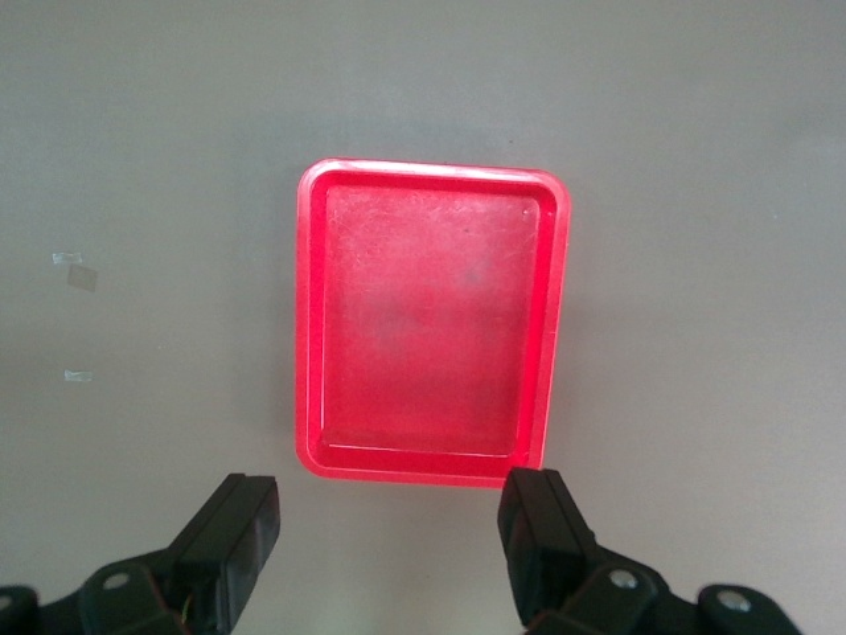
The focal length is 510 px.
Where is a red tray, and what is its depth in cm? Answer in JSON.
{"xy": [430, 265], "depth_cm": 53.2}
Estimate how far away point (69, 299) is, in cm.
54.7
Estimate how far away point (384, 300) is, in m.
0.540
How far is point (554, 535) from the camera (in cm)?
15.0
